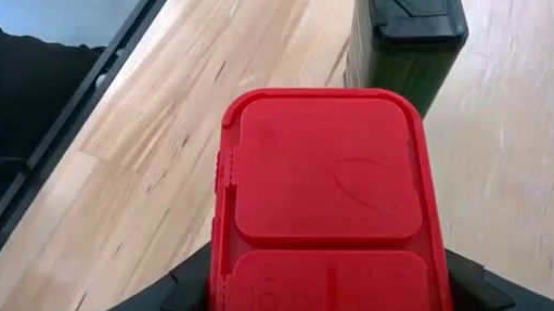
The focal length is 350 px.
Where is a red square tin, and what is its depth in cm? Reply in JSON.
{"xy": [327, 235], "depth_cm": 7.0}
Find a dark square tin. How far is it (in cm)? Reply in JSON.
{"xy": [404, 40], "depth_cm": 11.4}
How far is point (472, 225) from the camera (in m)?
0.173
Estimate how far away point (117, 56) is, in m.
0.235
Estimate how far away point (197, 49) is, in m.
0.228
